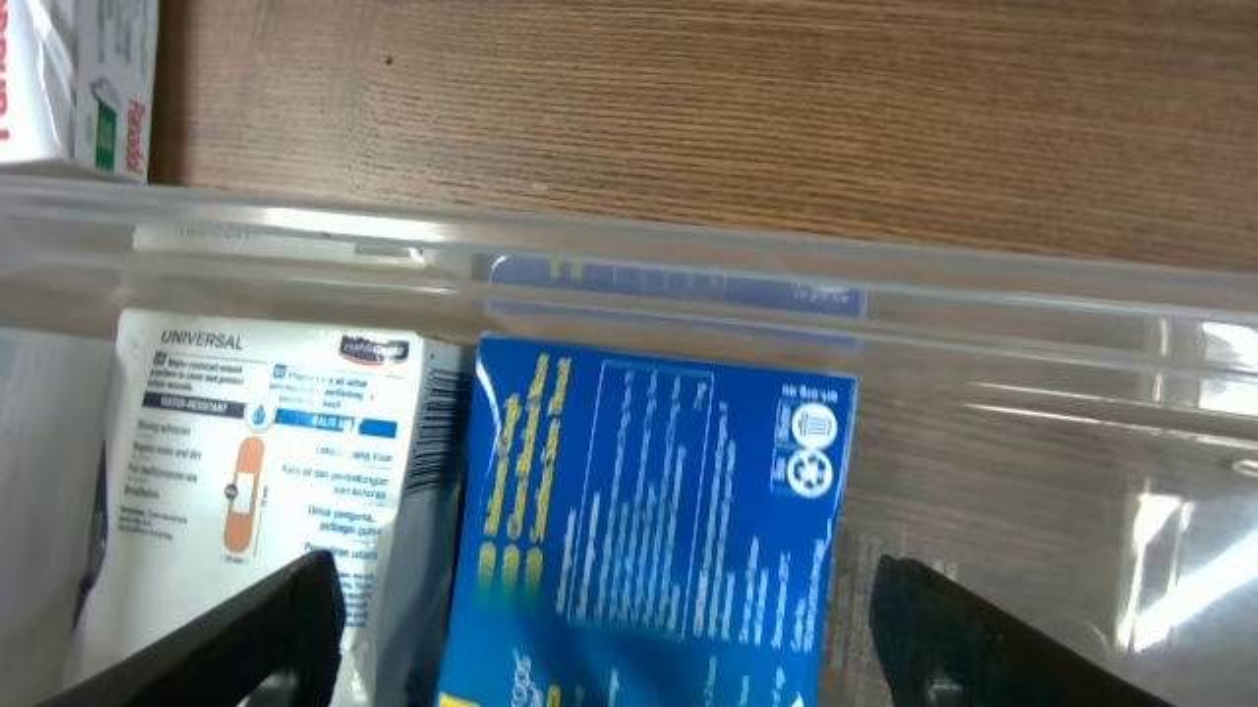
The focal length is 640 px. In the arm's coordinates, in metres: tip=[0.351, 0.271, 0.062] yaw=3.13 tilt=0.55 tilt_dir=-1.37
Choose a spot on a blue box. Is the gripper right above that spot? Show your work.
Blue box: pixel (657, 464)
Spot straight below the gripper: (644, 543)
Error right in the picture ≈ 0.003 m
Error up in the picture ≈ 0.016 m
Picture right, in the arm's axes = (cos(yaw), sin(yaw)) = (cos(3.13), sin(3.13)) = (-1.000, 0.012)
Picture up, in the arm's axes = (-sin(yaw), cos(yaw)) = (-0.012, -1.000)
Move = error right · picture right + error up · picture up = 0.003 · (-1.000, 0.012) + 0.016 · (-0.012, -1.000) = (-0.003, -0.016) m
Goal = tip + move = (0.351, 0.271) + (-0.003, -0.016) = (0.348, 0.255) m
Distance to move = √((-0.003)² + (-0.016)²) = 0.016 m
Lined up (within 0.02 m)? 0.016 < 0.02, so yes
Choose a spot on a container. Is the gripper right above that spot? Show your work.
Container: pixel (1054, 470)
Spot straight below the gripper: (644, 543)
Error right in the picture ≈ 0.095 m
Error up in the picture ≈ 0.013 m
Picture right, in the arm's axes = (cos(yaw), sin(yaw)) = (cos(3.13), sin(3.13)) = (-1.000, 0.012)
Picture up, in the arm's axes = (-sin(yaw), cos(yaw)) = (-0.012, -1.000)
Move = error right · picture right + error up · picture up = 0.095 · (-1.000, 0.012) + 0.013 · (-0.012, -1.000) = (-0.095, -0.012) m
Goal = tip + move = (0.351, 0.271) + (-0.095, -0.012) = (0.256, 0.259) m
Distance to move = √((-0.095)² + (-0.012)²) = 0.096 m
Lined up (within 0.02 m)? 0.096 ≥ 0.02, so no
